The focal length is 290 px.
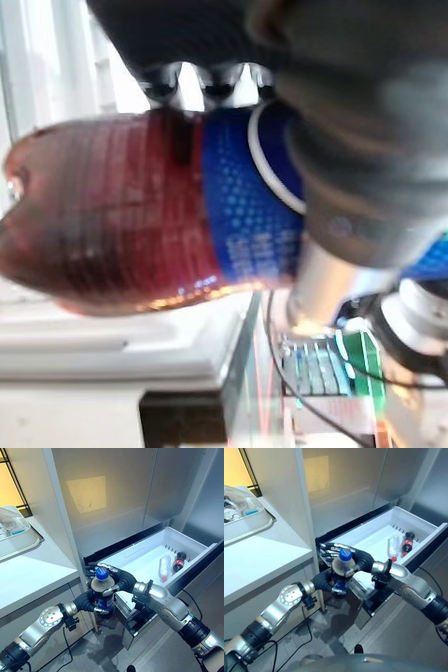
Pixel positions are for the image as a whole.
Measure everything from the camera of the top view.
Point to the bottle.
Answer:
(109, 224)

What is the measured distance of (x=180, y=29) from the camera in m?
0.07

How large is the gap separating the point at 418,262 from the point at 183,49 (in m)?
0.09

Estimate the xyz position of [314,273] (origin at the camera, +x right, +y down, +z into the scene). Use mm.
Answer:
(25, 14, 78)

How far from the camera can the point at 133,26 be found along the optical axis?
68mm

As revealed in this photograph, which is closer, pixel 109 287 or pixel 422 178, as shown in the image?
pixel 422 178

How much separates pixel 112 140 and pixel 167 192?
23 millimetres

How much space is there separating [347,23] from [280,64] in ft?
0.07

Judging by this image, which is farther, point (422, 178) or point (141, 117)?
point (141, 117)

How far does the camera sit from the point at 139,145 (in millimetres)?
85

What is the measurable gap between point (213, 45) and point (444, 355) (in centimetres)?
17.7

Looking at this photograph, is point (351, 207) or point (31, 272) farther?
point (31, 272)

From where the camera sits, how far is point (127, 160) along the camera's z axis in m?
0.08

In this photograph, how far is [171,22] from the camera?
66 mm

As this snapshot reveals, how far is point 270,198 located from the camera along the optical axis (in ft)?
0.25

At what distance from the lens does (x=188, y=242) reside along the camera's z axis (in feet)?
0.26

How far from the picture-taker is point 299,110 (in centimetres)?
6.5

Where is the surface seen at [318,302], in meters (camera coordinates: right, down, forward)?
(0.028, 0.024, 0.085)
